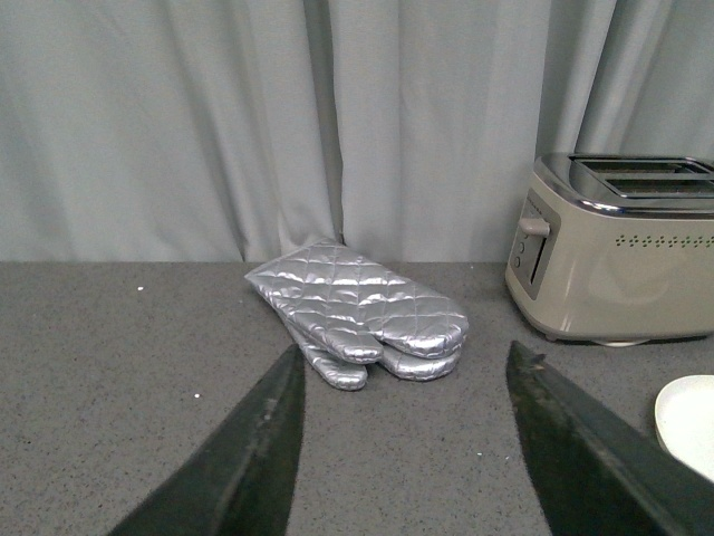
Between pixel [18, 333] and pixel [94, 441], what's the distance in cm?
about 21.9 cm
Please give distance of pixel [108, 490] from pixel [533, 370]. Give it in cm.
about 40.3 cm
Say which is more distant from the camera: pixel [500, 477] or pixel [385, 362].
pixel [385, 362]
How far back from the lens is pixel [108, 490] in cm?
about 36.7 cm
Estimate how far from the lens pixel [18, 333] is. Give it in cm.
about 52.6 cm
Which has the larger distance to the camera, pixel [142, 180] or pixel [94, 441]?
pixel [142, 180]
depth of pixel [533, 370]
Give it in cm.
about 8.6 cm
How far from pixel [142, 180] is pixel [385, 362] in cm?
about 41.1 cm
